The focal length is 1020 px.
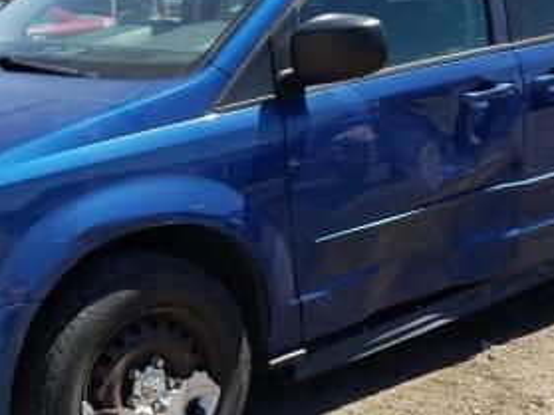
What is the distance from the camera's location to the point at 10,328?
8.96 feet

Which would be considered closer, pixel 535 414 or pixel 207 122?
pixel 207 122

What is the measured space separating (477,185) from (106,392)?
1.64 metres

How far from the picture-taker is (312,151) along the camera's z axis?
3306 millimetres

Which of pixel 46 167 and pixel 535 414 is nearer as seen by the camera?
pixel 46 167

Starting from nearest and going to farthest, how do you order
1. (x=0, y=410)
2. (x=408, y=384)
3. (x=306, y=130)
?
(x=0, y=410) → (x=306, y=130) → (x=408, y=384)

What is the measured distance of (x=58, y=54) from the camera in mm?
3595

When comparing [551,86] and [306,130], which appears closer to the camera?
[306,130]

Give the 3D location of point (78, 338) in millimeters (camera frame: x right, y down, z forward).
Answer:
(-556, 367, 2846)

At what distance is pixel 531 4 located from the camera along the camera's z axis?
4122mm

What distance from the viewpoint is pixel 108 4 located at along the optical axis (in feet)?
12.6

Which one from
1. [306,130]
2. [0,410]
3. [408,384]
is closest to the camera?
[0,410]

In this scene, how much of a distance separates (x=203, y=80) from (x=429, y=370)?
65.9 inches

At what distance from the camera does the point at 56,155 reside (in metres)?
2.83

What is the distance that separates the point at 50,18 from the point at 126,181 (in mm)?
1295

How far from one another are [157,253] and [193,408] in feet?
1.78

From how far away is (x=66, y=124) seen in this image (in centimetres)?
292

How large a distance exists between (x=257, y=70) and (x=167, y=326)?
859 millimetres

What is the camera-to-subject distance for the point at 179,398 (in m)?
3.17

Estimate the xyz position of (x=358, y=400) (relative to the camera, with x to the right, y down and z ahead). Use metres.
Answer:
(0.31, 0.73, 3.90)

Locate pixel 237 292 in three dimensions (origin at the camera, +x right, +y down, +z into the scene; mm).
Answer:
(-131, 280, 3347)

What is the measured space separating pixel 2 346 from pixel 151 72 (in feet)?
3.32

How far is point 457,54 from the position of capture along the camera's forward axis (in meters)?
3.82
